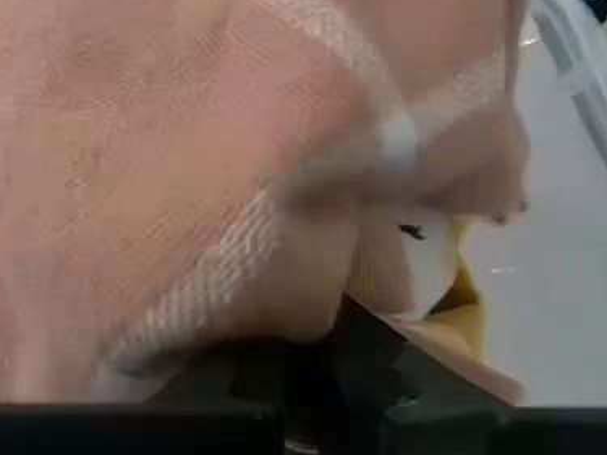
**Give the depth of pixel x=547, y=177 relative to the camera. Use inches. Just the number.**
15.0

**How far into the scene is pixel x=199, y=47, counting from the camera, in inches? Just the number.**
3.2

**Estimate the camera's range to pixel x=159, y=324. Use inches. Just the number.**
2.9

